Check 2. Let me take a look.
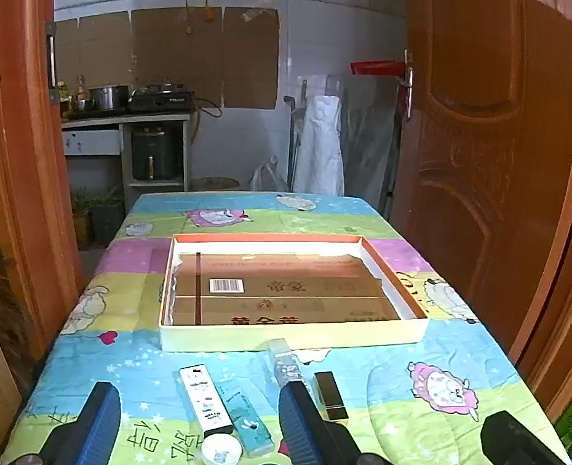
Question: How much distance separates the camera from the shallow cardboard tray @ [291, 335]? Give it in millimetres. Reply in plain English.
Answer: It's 376mm away.

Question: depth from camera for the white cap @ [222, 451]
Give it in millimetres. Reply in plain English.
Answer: It's about 247mm away.

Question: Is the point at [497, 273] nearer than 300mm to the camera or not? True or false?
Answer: False.

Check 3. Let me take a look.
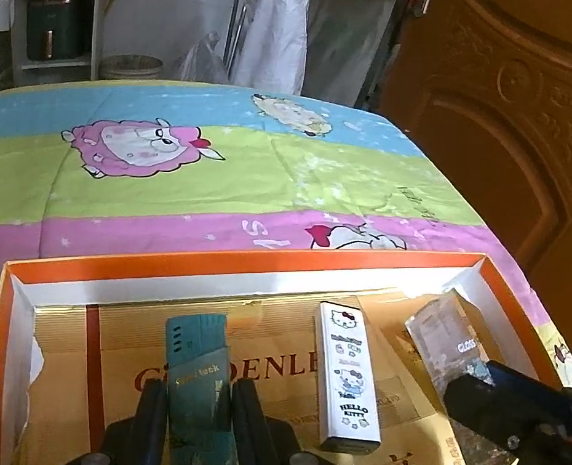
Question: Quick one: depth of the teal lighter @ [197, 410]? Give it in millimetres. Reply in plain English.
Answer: Around 108mm.

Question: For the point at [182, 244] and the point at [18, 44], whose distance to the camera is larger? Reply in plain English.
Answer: The point at [18, 44] is deeper.

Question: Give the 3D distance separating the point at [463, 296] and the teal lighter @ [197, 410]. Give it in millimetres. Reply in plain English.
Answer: It's about 219mm.

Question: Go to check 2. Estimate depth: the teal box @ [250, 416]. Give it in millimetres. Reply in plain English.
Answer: The camera is 285mm from the teal box @ [250, 416].

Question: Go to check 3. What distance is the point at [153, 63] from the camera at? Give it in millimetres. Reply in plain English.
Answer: 1607mm, roughly.

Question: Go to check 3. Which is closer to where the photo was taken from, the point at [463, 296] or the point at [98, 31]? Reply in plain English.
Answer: That's the point at [463, 296].

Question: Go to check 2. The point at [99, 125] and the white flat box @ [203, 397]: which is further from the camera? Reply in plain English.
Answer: The point at [99, 125].

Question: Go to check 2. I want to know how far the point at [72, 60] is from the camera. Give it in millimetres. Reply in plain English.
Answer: Somewhere near 1951mm.

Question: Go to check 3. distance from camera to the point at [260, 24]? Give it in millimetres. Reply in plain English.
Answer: Looks like 1206mm.

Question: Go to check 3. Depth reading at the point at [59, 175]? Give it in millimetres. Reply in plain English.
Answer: Roughly 237mm from the viewpoint.

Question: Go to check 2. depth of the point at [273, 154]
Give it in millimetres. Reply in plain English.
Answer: Roughly 2398mm.

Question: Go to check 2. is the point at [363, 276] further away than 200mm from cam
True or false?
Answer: True.

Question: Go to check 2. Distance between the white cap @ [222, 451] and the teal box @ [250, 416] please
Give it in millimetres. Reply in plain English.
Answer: Looks like 43mm.

